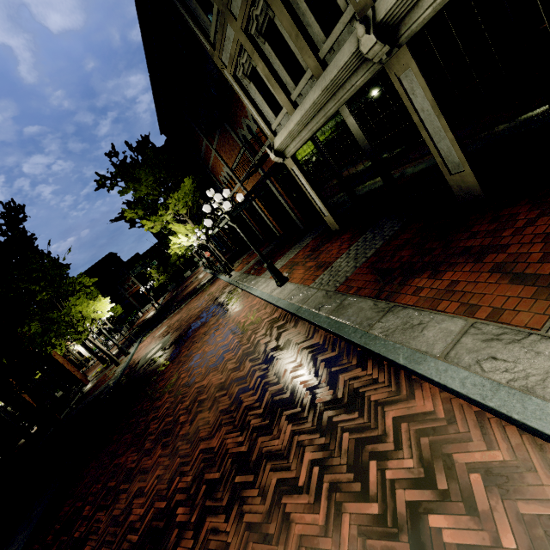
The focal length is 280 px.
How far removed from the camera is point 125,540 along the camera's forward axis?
4.19 m

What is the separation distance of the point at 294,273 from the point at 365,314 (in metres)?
4.71

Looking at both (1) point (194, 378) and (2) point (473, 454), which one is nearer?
(2) point (473, 454)

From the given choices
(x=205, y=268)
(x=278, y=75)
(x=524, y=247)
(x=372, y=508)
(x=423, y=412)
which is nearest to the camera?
(x=372, y=508)

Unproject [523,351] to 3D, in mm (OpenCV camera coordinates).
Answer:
(2276, 704, 2516)

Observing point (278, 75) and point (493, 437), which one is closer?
point (493, 437)

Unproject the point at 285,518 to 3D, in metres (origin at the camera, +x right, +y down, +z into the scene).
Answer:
(0.11, 2.54, 2.87)

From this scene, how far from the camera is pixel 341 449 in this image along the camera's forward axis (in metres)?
3.09

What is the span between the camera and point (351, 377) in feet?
12.7

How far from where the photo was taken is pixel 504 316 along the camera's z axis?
2.95 metres

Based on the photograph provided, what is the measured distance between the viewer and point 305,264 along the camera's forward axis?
9195 mm

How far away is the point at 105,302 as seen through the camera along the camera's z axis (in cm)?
1703

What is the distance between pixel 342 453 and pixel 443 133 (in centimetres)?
546

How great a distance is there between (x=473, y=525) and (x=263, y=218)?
19191mm

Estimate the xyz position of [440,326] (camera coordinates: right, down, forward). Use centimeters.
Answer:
(203, 63, 338)

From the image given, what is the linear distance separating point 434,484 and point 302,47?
298 inches

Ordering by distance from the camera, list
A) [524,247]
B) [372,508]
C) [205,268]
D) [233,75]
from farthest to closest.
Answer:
1. [205,268]
2. [233,75]
3. [524,247]
4. [372,508]

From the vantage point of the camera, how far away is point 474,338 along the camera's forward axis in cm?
295

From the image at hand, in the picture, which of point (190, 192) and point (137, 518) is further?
point (190, 192)

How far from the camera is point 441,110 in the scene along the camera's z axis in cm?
472

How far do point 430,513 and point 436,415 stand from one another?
83cm

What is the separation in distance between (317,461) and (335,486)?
0.39m

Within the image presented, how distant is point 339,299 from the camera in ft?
18.5
